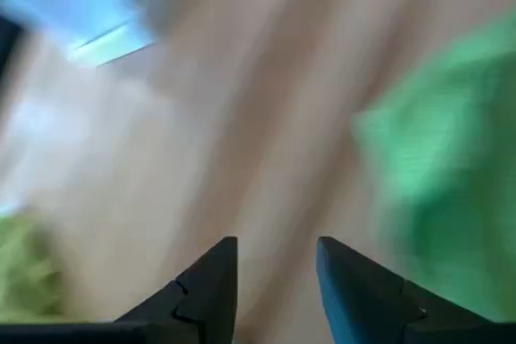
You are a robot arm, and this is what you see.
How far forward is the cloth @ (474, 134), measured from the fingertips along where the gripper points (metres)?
0.044 metres

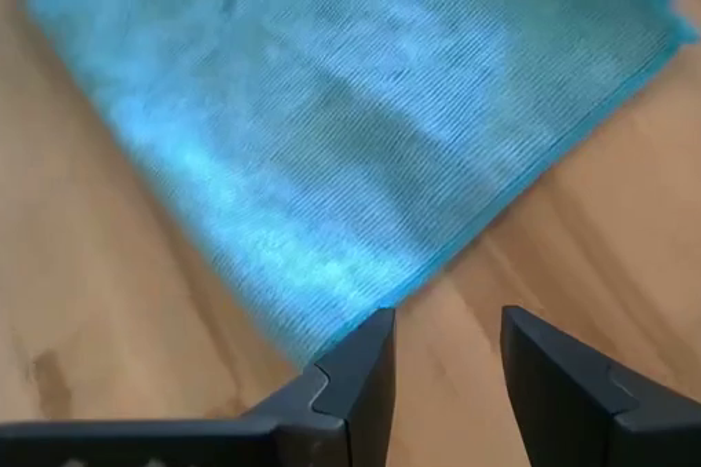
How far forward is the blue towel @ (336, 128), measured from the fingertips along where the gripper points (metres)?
0.091 metres

